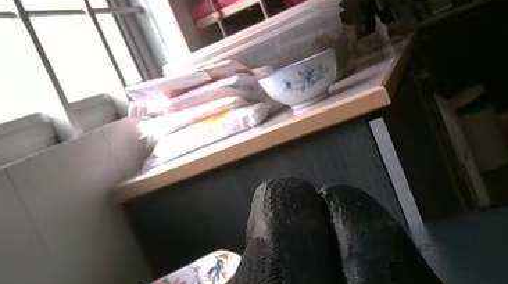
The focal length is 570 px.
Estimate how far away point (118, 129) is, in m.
0.861
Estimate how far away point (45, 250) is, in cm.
65.1
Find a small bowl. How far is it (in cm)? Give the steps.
Location: (300, 83)
Edge pixels: (271, 96), (336, 70)
Size in pixels = √((336 − 271)² + (96 − 70)²) = 70 px
Actual size ≈ 9.7 cm
Depth = focal length × actual size / size in pixels = 570 × 9.7 / 70 = 79.0 cm
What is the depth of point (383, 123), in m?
0.687
